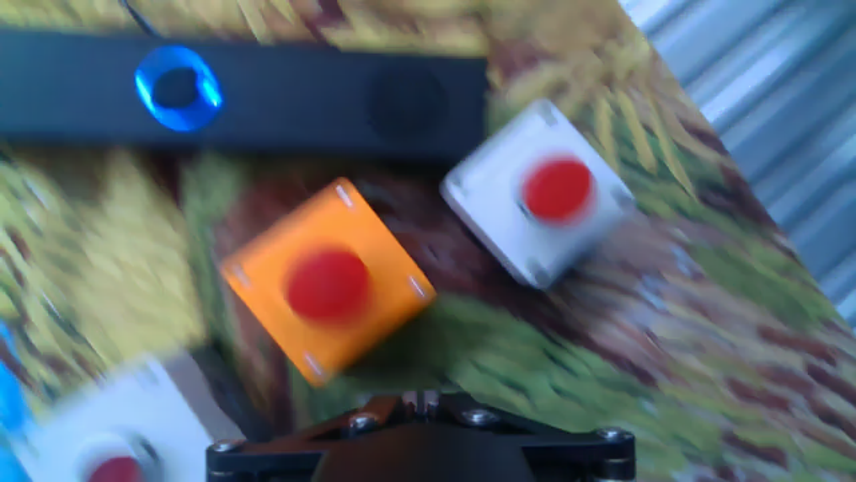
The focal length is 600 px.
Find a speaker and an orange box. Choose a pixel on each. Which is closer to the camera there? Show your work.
Speaker: pixel (335, 98), depth ≈ 31.5 cm
Orange box: pixel (329, 280), depth ≈ 27.7 cm
Depths: 27.7 < 31.5
Answer: orange box
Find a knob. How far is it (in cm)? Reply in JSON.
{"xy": [178, 91], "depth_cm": 30.5}
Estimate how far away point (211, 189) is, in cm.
35.7
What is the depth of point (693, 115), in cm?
38.7
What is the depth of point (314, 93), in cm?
31.4
